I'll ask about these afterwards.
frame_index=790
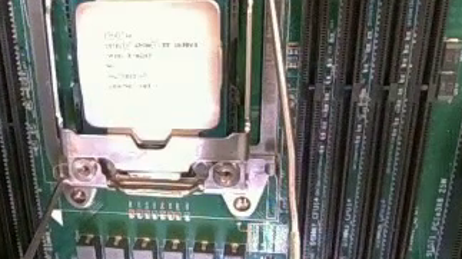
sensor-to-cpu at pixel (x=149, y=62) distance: 0.17 m
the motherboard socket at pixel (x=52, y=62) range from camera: 0.17 m
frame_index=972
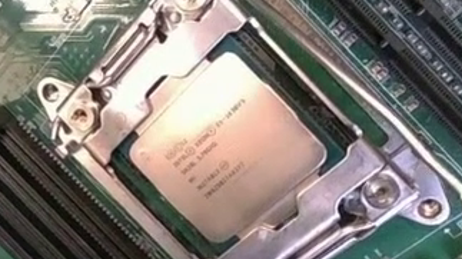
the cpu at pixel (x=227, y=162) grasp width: 0.04 m
